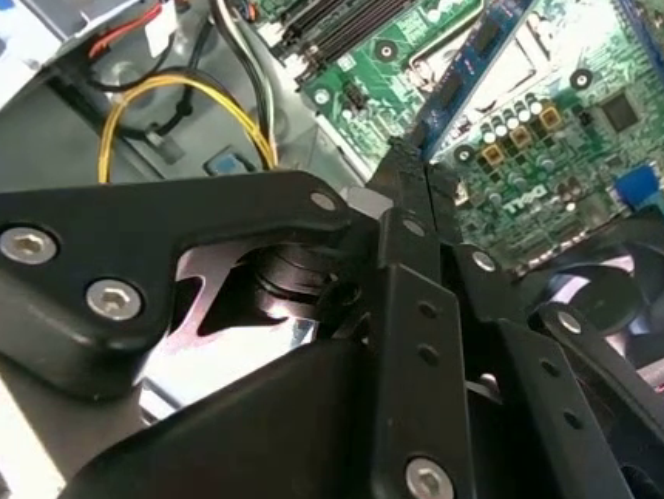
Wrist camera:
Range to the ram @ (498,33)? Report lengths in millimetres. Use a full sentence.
From the lens, the ram @ (498,33) is about 169 millimetres away.
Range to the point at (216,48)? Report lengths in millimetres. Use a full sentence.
From the lens, the point at (216,48) is about 331 millimetres away.
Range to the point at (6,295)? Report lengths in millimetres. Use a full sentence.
From the lens, the point at (6,295) is about 70 millimetres away.
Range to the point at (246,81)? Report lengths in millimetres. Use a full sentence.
From the lens, the point at (246,81) is about 338 millimetres away.
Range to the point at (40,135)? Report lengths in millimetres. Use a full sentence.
From the lens, the point at (40,135) is about 346 millimetres away.
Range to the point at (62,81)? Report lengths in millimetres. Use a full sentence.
From the lens, the point at (62,81) is about 340 millimetres away.
